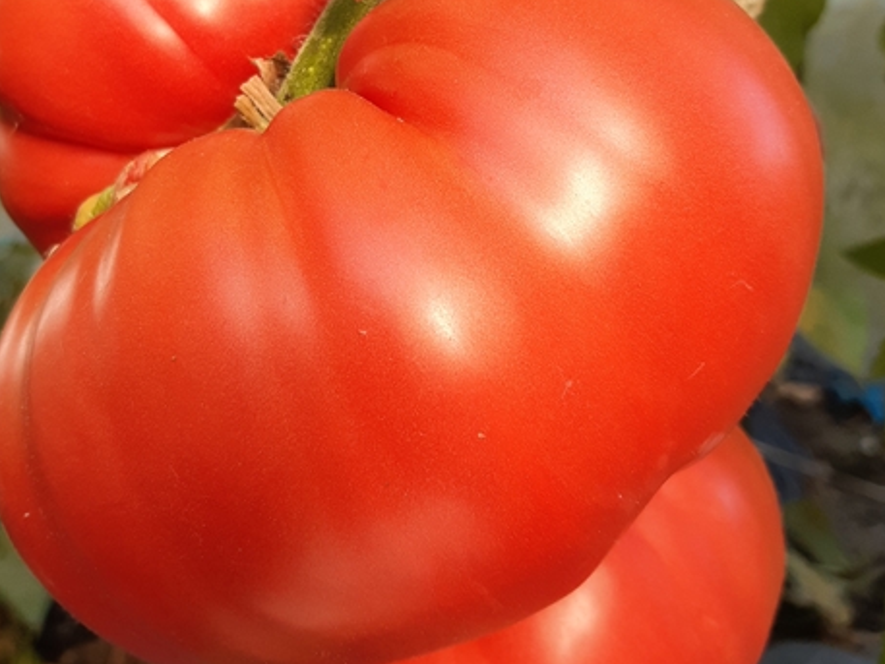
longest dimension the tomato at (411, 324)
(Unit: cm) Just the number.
10.3
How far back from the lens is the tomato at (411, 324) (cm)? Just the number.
16.1
